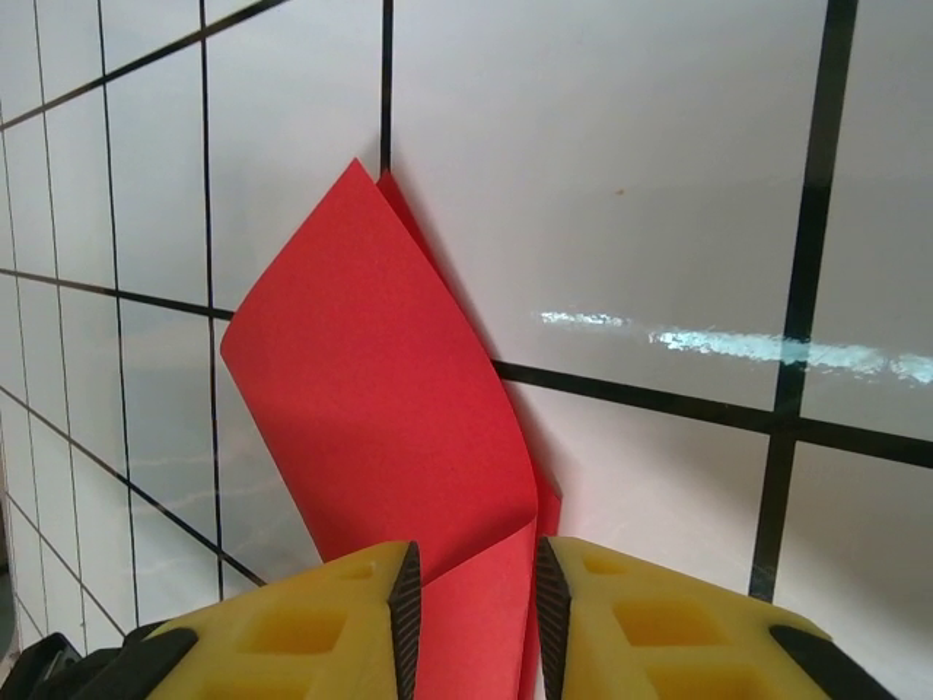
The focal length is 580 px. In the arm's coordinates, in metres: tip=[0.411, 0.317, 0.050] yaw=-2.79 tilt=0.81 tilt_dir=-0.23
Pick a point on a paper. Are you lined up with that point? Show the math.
Paper: at (379, 409)
Spot straight below the gripper: (591, 511)
Offset right in the image ≈ -0.062 m
Offset up in the image ≈ 0.017 m
Image right, in the arm's axes = (cos(yaw), sin(yaw)) = (cos(-2.79), sin(-2.79)) = (-0.939, -0.344)
Image up, in the arm's axes = (-sin(yaw), cos(yaw)) = (0.344, -0.939)
Move = offset right × image right + offset up × image up = -0.062 × (-0.939, -0.344) + 0.017 × (0.344, -0.939) = (0.064, 0.005) m
Goal = tip + move = (0.411, 0.317) + (0.064, 0.005) = (0.475, 0.322) m
Length of the move = √(0.064² + 0.005²) = 0.064 m
Lined up (within 0.02 m)? 0.064 ≥ 0.02, so no
